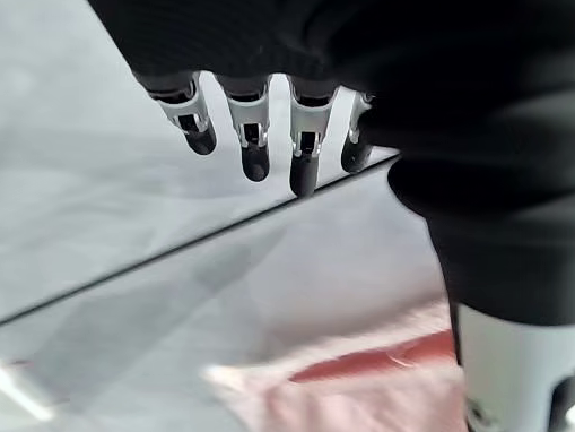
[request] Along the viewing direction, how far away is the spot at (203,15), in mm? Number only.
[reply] 66
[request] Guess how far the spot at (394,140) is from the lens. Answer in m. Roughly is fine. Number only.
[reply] 0.07
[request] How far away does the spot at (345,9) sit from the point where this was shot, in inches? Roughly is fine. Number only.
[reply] 2
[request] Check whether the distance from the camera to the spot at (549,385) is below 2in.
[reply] no
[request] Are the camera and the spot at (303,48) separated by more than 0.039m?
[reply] yes
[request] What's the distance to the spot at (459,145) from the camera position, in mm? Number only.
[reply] 57
